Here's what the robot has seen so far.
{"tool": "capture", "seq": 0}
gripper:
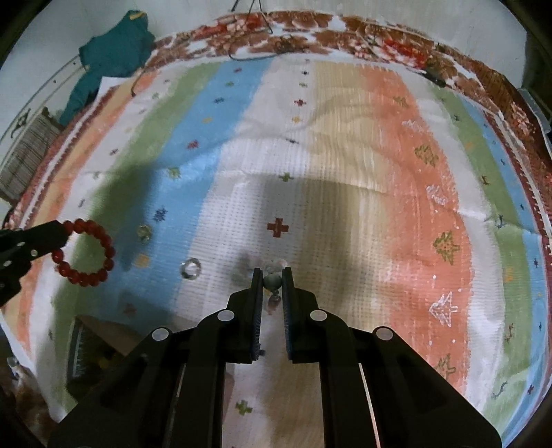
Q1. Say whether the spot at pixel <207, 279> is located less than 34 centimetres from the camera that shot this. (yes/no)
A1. yes

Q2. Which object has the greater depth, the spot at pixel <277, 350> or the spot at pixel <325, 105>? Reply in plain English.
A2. Farther: the spot at pixel <325, 105>

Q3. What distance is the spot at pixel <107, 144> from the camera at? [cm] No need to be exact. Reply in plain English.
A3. It's roughly 31 centimetres from the lens.

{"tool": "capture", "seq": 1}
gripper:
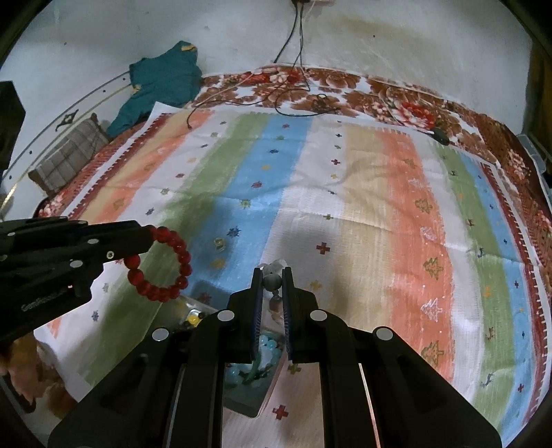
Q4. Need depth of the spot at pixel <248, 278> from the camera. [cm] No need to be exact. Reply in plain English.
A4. The depth is 29 centimetres.

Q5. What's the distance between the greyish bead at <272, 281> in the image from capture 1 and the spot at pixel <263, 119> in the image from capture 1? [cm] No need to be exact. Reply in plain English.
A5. approx 58 centimetres

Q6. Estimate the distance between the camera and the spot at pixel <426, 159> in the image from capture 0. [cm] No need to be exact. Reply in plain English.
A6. Roughly 23 centimetres.

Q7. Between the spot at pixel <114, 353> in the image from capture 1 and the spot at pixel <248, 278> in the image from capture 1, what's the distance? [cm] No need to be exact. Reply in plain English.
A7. Best guess: 25 centimetres.

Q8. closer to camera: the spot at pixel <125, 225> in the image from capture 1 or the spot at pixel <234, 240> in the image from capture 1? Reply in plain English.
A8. The nearer one is the spot at pixel <125, 225> in the image from capture 1.

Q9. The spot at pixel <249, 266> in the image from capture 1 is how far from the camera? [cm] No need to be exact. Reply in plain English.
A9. I'd say 30 centimetres.

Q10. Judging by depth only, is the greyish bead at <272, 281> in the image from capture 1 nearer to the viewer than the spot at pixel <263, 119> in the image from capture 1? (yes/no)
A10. yes

